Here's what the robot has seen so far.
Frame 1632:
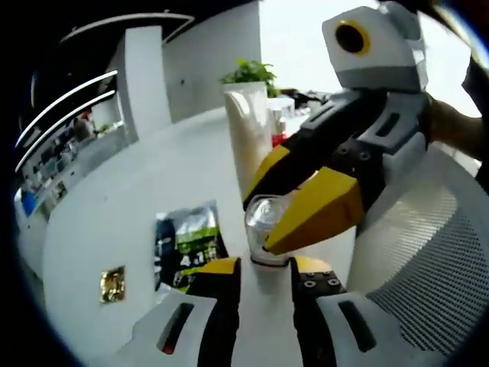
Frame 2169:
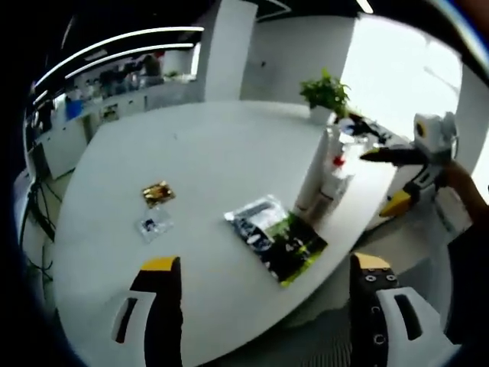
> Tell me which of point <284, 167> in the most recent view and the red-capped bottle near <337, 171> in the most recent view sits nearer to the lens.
the red-capped bottle near <337, 171> in the most recent view
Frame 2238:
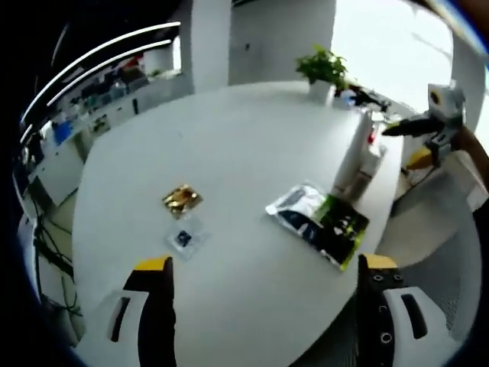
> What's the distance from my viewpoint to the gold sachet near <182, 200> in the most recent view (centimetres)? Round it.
about 28 cm
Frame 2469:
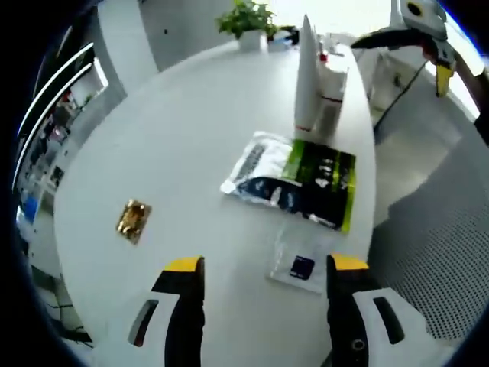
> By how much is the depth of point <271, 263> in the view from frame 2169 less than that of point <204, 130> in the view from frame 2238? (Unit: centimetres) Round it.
25 cm
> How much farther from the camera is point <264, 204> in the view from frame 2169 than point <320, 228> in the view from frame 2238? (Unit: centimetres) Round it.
8 cm
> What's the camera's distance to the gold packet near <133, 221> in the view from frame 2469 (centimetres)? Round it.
about 19 cm
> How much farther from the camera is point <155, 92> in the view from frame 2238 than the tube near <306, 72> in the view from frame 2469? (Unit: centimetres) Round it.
67 cm
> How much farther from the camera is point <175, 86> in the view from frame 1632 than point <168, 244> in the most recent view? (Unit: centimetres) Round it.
212 cm
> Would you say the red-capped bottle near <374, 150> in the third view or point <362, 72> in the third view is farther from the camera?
point <362, 72> in the third view
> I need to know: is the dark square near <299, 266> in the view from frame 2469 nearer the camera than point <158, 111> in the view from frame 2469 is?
yep
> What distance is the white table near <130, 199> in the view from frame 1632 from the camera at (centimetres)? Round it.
about 31 cm
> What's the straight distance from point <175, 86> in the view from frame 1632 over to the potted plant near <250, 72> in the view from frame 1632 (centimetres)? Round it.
about 250 cm
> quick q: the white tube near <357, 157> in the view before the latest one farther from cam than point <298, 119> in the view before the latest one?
nope
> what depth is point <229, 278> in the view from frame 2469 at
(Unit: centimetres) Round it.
about 15 cm
